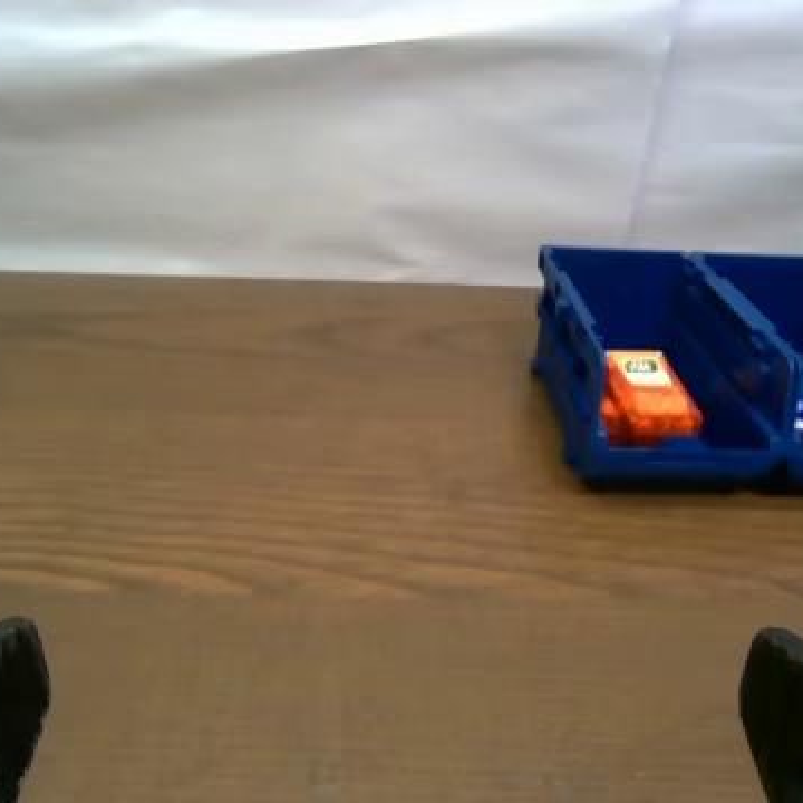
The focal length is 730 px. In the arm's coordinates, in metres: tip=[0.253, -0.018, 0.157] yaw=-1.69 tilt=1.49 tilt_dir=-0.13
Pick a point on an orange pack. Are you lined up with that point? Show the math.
Orange pack: at (650, 411)
Spot straight below the gripper: below the image
Gap right in the image ≈ 0.130 m
Gap up in the image ≈ 0.264 m
Image right, in the arm's axes = (cos(yaw), sin(yaw)) = (cos(-1.69), sin(-1.69)) = (-0.119, -0.993)
Image up, in the arm's axes = (-sin(yaw), cos(yaw)) = (0.993, -0.119)
Move = gap right × image right + gap up × image up = 0.130 × (-0.119, -0.993) + 0.264 × (0.993, -0.119) = (0.247, -0.161) m
New position = tip + move = (0.253, -0.018) + (0.247, -0.161) = (0.500, -0.179) m
Distance to move = √(0.247² + (-0.161)²) = 0.295 m
Lined up (within 0.02 m)? 0.295 ≥ 0.02, so no
